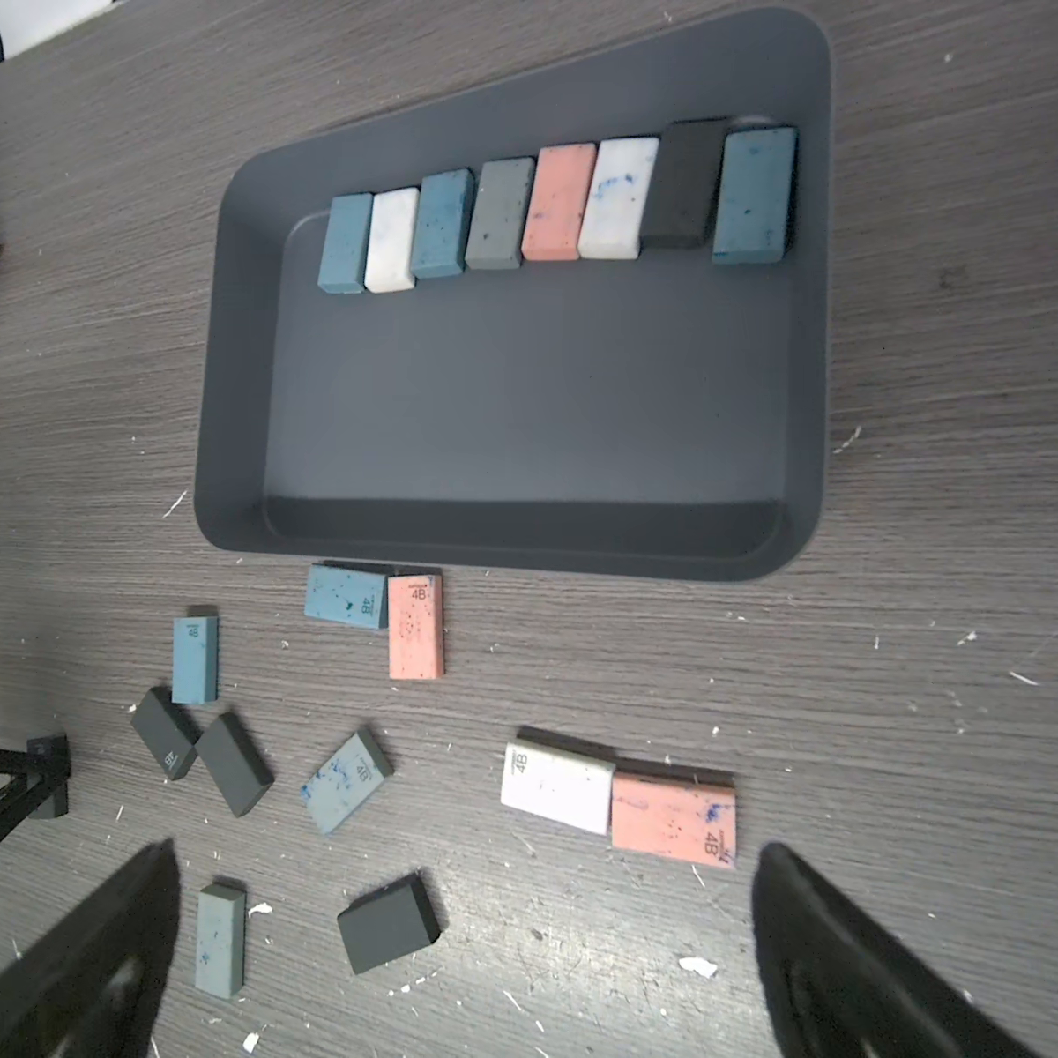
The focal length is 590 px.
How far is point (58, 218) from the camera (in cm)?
43.7
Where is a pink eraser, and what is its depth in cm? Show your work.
Pixel: (567, 163)
Edge pixels: (548, 259), (568, 144)
Span in pixels = sqrt((568 - 548)^2 + (259 - 144)^2) = 117 px
Actual span ≈ 4.8 cm
Depth = focal length * actual span / span in pixels = 590 * 4.8 / 117 = 24.2 cm
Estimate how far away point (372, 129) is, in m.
0.27
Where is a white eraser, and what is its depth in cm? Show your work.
Pixel: (555, 784)
Edge pixels: (503, 774), (610, 799)
Span in pixels = sqrt((610 - 503)^2 + (799 - 774)^2) = 110 px
Actual span ≈ 4.5 cm
Depth = focal length * actual span / span in pixels = 590 * 4.5 / 110 = 24.1 cm
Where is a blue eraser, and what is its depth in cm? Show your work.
Pixel: (755, 196)
Edge pixels: (747, 263), (761, 129)
Span in pixels = sqrt((761 - 747)^2 + (263 - 129)^2) = 135 px
Actual span ≈ 4.8 cm
Depth = focal length * actual span / span in pixels = 590 * 4.8 / 135 = 21.0 cm
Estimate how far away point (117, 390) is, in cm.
39.8
